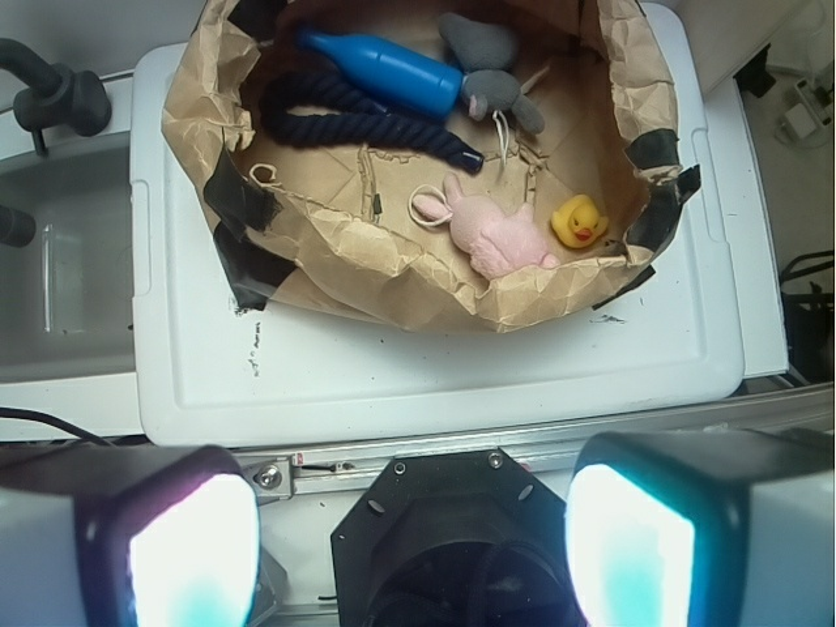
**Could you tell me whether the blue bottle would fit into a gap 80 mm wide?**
Yes.

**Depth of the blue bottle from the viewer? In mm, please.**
Close to 275 mm.

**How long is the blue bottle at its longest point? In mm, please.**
Maybe 114 mm.

